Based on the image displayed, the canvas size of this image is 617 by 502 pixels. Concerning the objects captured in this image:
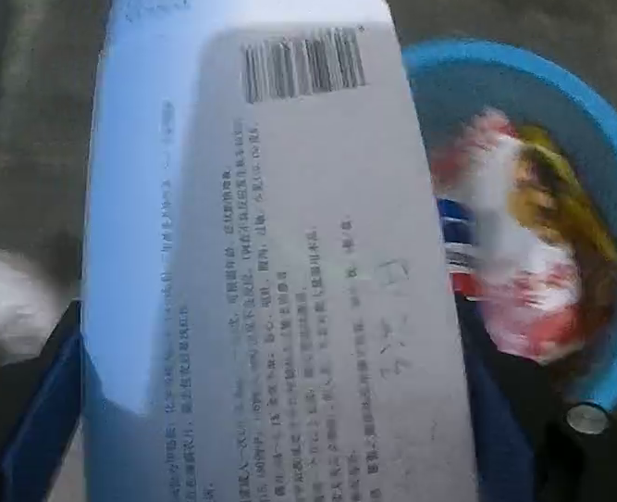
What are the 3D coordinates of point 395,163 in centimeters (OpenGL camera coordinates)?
(1.7, 1.7, -11.2)

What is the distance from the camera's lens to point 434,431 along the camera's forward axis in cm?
9.5

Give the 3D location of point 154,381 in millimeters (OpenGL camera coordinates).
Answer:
(-28, -25, -102)

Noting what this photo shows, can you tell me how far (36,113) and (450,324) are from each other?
1.07m

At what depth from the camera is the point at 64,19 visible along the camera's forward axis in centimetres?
97.2

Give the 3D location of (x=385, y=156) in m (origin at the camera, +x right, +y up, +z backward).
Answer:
(0.016, 0.019, -0.113)

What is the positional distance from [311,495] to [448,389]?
0.03 meters

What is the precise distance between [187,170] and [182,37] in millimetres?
36

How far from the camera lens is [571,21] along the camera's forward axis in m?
0.46

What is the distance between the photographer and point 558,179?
332 mm

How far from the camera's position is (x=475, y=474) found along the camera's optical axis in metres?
0.09

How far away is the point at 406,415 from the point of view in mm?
96

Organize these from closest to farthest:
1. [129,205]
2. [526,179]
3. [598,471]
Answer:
[598,471] < [129,205] < [526,179]

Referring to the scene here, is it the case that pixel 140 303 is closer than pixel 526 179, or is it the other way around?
pixel 140 303

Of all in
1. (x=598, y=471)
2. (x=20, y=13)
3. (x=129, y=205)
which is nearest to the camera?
(x=598, y=471)

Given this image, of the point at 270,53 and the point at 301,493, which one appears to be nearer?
the point at 301,493

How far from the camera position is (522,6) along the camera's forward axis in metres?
0.49

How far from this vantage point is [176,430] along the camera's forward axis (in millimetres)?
98

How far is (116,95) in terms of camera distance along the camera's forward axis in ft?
0.40

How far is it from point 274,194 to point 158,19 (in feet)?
0.19

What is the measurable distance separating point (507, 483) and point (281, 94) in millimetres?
89

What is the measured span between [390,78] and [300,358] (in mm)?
62

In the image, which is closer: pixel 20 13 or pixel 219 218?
pixel 219 218
